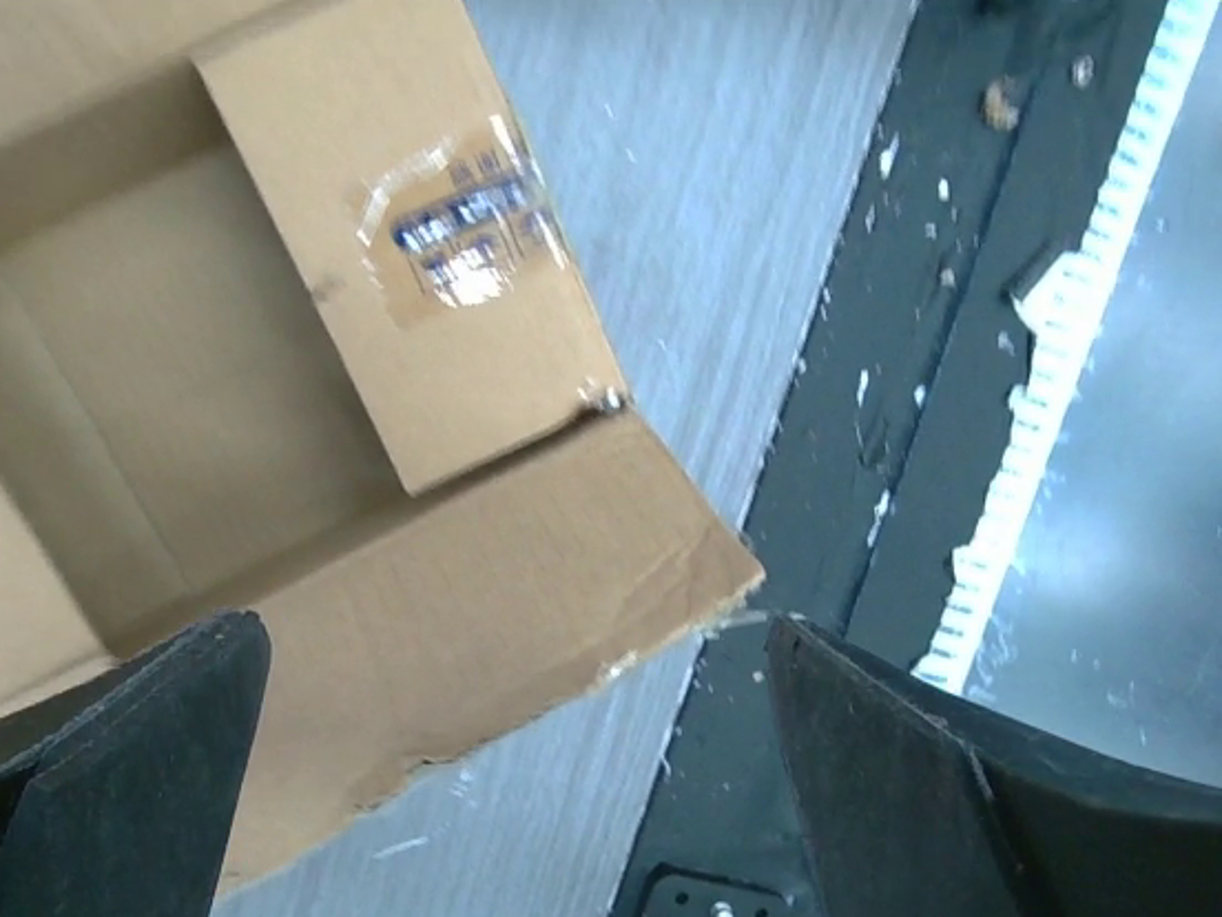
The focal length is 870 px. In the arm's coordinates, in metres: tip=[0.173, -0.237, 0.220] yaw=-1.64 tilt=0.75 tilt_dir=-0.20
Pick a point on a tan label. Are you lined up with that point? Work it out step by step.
Tan label: at (459, 218)
Where the gripper would land if it went straight down: (470, 533)
Offset right in the picture ≈ -0.002 m
Offset up in the picture ≈ 0.092 m
Picture right, in the arm's axes = (cos(yaw), sin(yaw)) = (cos(-1.64), sin(-1.64)) = (-0.069, -0.998)
Picture up, in the arm's axes = (-sin(yaw), cos(yaw)) = (0.998, -0.069)
Move = offset right * picture right + offset up * picture up = -0.002 * (-0.069, -0.998) + 0.092 * (0.998, -0.069) = (0.092, -0.004) m
Goal = tip + move = (0.173, -0.237) + (0.092, -0.004) = (0.265, -0.241) m
Distance to move = sqrt(0.092^2 + (-0.004)^2) = 0.092 m
Lined up (within 0.02 m)? 0.092 >= 0.02, so no
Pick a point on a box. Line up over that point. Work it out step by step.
Box: at (209, 315)
Where the gripper would land if it went straight down: (470, 533)
Offset right in the picture ≈ -0.093 m
Offset up in the picture ≈ 0.072 m
Picture right, in the arm's axes = (cos(yaw), sin(yaw)) = (cos(-1.64), sin(-1.64)) = (-0.069, -0.998)
Picture up, in the arm's axes = (-sin(yaw), cos(yaw)) = (0.998, -0.069)
Move = offset right * picture right + offset up * picture up = -0.093 * (-0.069, -0.998) + 0.072 * (0.998, -0.069) = (0.078, 0.088) m
Goal = tip + move = (0.173, -0.237) + (0.078, 0.088) = (0.251, -0.149) m
Distance to move = sqrt(0.078^2 + 0.088^2) = 0.118 m
Lined up before the move (within 0.02 m)? 0.118 >= 0.02, so no
